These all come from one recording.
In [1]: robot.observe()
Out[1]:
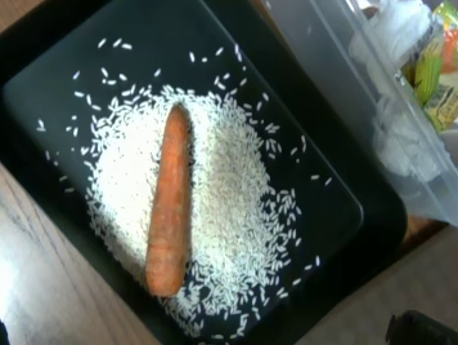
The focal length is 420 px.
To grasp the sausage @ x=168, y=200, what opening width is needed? Approx. 0.03 m
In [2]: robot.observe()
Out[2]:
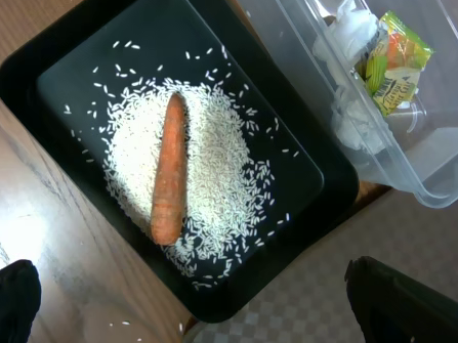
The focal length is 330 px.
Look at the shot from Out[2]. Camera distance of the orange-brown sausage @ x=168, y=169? Approx. 0.28 m
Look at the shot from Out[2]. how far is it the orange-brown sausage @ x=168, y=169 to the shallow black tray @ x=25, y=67 Approx. 0.14 m
